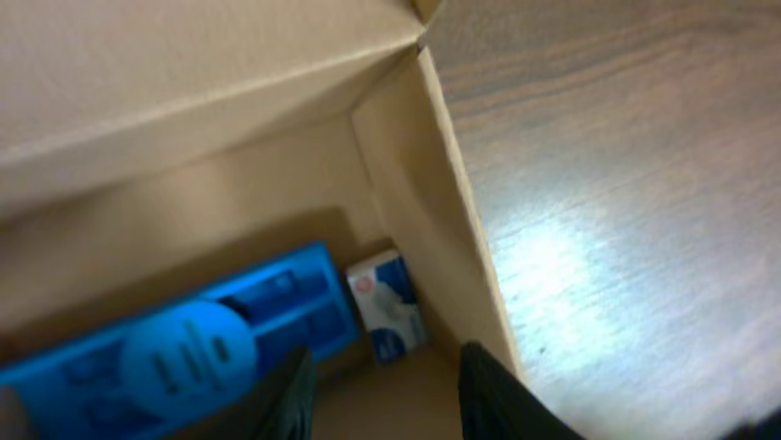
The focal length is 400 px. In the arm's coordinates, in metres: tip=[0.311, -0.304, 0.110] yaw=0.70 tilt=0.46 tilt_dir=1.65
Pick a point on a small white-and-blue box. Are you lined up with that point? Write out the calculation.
Small white-and-blue box: pixel (378, 276)
Going straight down, the gripper lands at: (331, 273)
Gap right in the image: about 0.024 m
Gap up in the image: about -0.004 m
Image right, in the arm's axes = (cos(yaw), sin(yaw)) = (cos(0.70), sin(0.70)) = (0.765, 0.644)
Image up, in the arm's axes = (-sin(yaw), cos(yaw)) = (-0.644, 0.765)
Move = gap right * image right + gap up * image up = 0.024 * (0.765, 0.644) + (-0.004) * (-0.644, 0.765) = (0.021, 0.012) m
New position = tip + move = (0.311, -0.304) + (0.021, 0.012) = (0.332, -0.292) m
Length of the move = sqrt(0.021^2 + 0.012^2) = 0.024 m
Lined up (within 0.02 m)? 0.024 >= 0.02, so no
